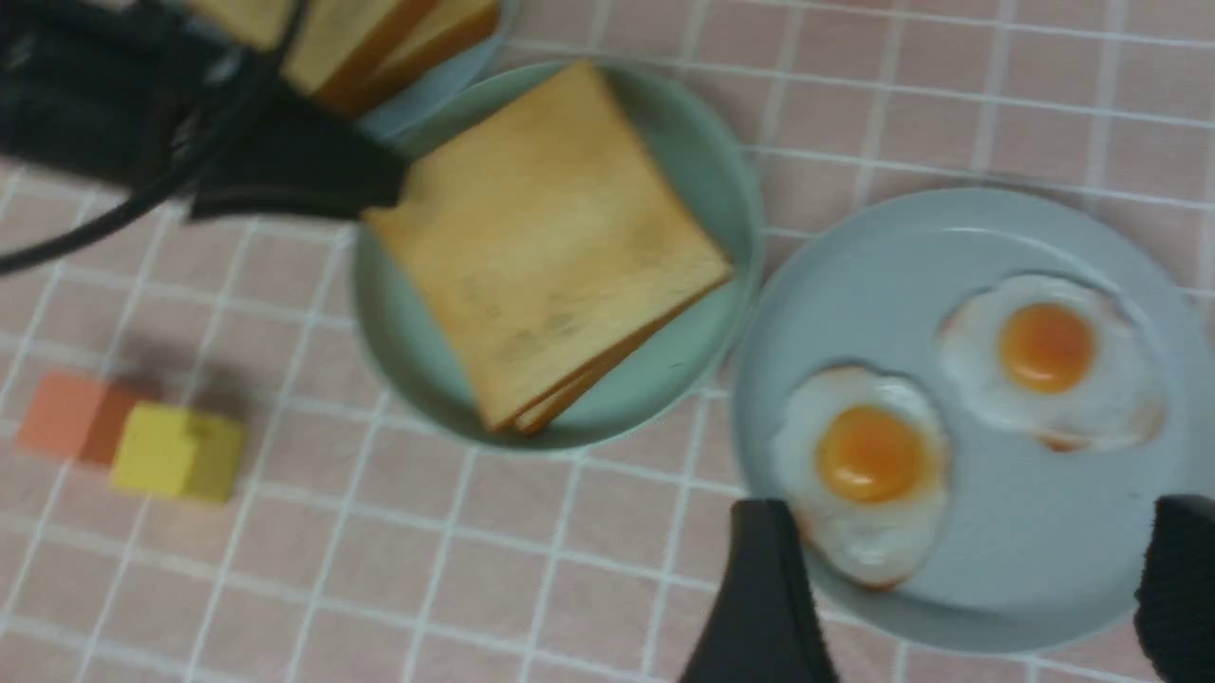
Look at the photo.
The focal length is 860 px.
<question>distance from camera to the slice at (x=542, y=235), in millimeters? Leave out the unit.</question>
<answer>358</answer>
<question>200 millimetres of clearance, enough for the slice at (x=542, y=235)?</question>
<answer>yes</answer>
